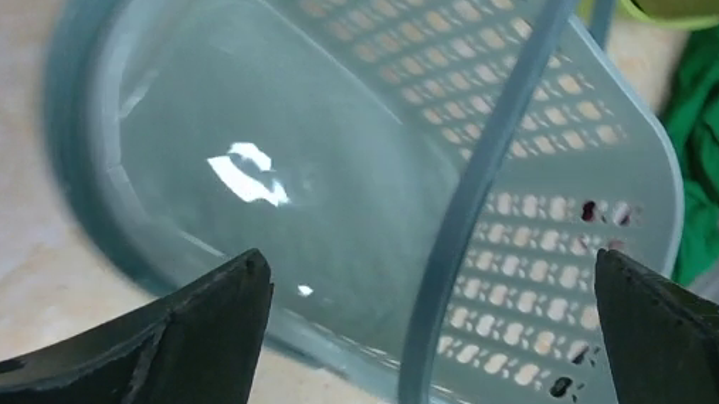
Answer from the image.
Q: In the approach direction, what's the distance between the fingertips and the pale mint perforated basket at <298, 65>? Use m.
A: 0.210 m
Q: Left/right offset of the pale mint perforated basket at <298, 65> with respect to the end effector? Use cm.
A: 8.8 cm to the left
